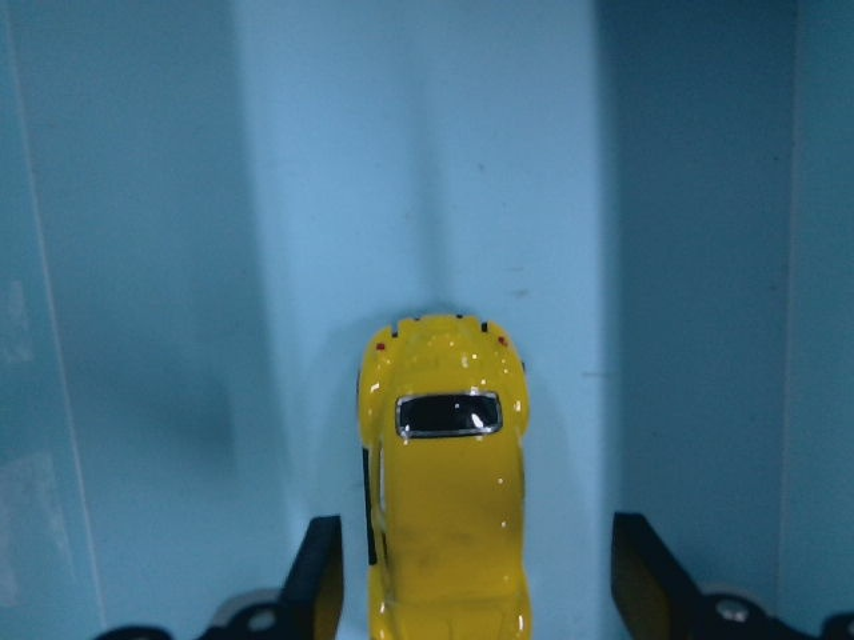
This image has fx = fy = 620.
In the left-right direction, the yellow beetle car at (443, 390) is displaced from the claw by 9 millimetres left.
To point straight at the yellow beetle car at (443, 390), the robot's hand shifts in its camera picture up.
